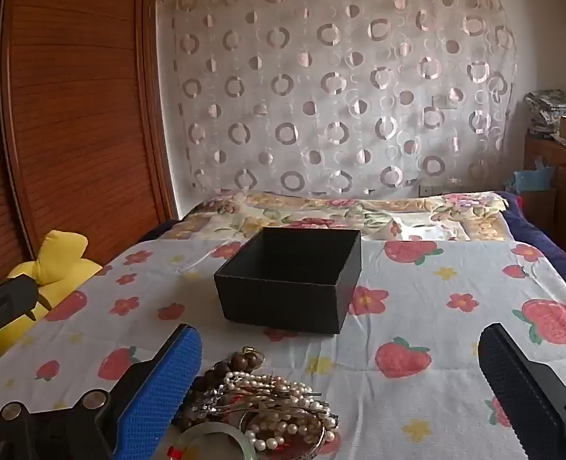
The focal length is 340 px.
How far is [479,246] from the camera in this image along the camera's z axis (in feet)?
1.416

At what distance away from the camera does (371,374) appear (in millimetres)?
260

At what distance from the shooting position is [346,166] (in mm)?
2168

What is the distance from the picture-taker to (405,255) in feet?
1.450

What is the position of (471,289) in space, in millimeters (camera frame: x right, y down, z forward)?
(212, 68, 342)

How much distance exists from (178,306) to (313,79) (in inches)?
75.91

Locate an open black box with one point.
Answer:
(292, 278)

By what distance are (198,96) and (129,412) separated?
2399 millimetres

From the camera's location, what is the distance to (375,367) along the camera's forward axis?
26.7 centimetres

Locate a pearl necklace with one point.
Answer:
[281,405]

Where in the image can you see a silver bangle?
(287,455)

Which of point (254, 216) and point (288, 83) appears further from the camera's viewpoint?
point (288, 83)

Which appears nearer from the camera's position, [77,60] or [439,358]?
[439,358]

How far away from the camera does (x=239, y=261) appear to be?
0.385m

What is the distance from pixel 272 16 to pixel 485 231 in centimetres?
181.4

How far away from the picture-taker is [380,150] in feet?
6.809

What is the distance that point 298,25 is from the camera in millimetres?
1886

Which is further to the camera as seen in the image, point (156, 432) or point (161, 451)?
point (161, 451)

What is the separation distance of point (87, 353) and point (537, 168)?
2.165 m

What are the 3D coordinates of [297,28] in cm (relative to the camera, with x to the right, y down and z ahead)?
(4.3, -127.2, 189.3)
